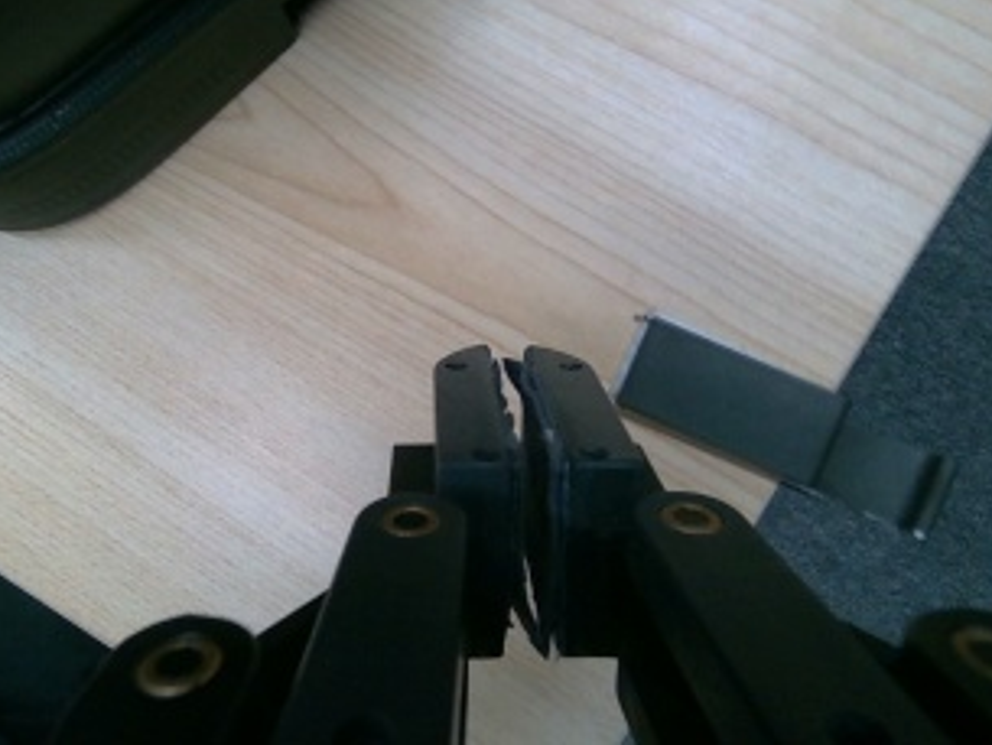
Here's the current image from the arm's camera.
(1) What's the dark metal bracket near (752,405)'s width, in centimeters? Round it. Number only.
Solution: 2
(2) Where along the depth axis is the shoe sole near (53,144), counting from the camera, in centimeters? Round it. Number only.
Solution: 13
